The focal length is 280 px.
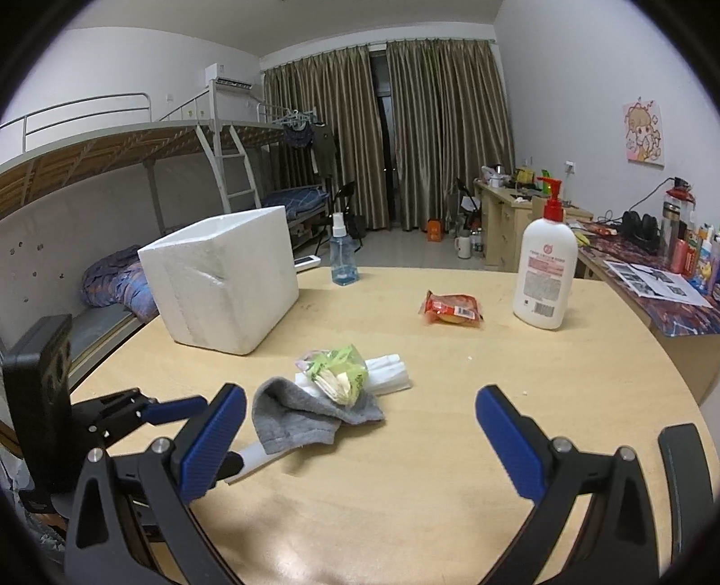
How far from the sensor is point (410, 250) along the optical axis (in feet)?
9.469

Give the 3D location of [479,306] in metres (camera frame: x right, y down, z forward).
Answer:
(0.179, 0.000, 0.388)

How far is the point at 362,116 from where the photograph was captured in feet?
9.754

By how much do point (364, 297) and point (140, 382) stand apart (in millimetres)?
378

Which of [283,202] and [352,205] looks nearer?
[283,202]

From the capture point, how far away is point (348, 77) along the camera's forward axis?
2.705m

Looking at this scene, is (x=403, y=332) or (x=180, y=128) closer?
(x=403, y=332)

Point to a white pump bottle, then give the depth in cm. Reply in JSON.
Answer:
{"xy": [547, 266], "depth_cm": 28.0}

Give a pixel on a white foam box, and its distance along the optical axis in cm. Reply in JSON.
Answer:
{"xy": [225, 275], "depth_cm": 28.4}

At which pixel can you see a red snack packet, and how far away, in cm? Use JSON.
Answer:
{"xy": [452, 308], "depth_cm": 34.7}

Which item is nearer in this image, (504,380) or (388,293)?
(504,380)

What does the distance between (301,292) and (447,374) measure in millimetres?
305

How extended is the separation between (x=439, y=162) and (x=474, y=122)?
73.0cm

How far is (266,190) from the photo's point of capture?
143.17 inches

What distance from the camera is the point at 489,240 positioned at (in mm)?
2223

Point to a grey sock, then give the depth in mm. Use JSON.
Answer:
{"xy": [306, 416], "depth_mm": 208}

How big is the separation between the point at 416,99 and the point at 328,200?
5.983 ft

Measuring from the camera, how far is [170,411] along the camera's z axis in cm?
16.5

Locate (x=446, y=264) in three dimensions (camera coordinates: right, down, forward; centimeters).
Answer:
(80.6, -39.1, 247.8)

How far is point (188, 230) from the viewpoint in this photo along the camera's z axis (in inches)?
15.10

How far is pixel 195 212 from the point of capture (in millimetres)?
2456
